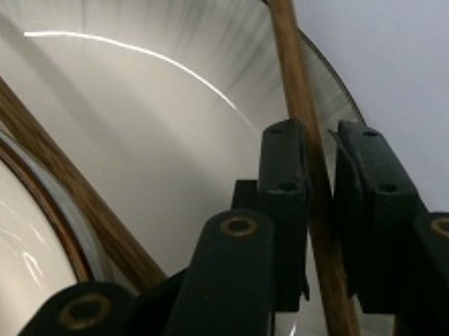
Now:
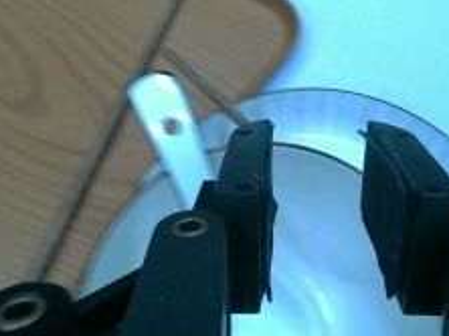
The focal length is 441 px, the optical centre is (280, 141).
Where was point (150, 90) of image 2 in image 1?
out of view
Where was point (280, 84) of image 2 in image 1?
out of view
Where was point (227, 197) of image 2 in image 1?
on the gripper
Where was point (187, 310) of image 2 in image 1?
on the gripper
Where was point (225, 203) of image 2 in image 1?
on the gripper
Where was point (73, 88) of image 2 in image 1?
out of view
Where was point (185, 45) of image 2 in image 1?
out of view
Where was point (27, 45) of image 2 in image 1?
out of view
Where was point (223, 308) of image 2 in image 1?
on the gripper
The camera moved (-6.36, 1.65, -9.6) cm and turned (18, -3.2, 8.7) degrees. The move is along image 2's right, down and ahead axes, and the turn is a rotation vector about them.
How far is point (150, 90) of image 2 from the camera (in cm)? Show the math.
Match in image 1: out of view, so can't triangulate
Depth ≈ 15.1 cm
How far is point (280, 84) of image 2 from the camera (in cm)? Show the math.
Match in image 1: out of view, so can't triangulate
Depth ≈ 26.5 cm
